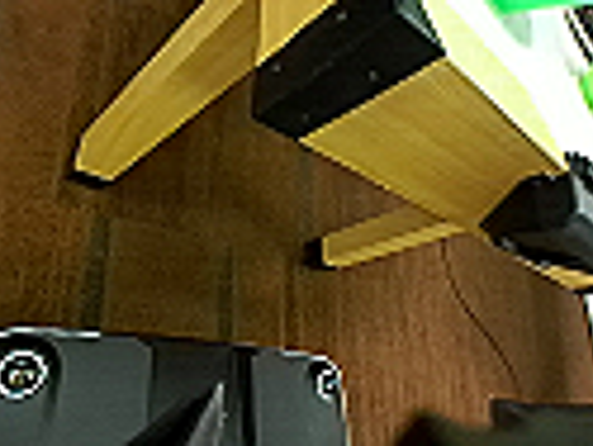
Prompt: Which is nearest the camera out of point (49,339) and point (234,215)?
Response: Point (49,339).

Prompt: Point (244,377) or point (372,396), farther from camera?
Response: Point (372,396).

Prompt: What's the camera's distance to point (453,282)? Round it.
Response: ~188 cm.

Prompt: What is the Euclidean distance between point (372,315) and point (234,215)? Round it.
Response: ~60 cm.

Prompt: Find out if point (372,315) is farther than 300 cm from the camera
Write 1 for yes and 0 for no.
Response: 0

Prompt: distance camera point (30,391)
Round it.
Response: ~51 cm.

Prompt: How far is point (30,391) from point (453,282)? Round it.
Response: ~169 cm.

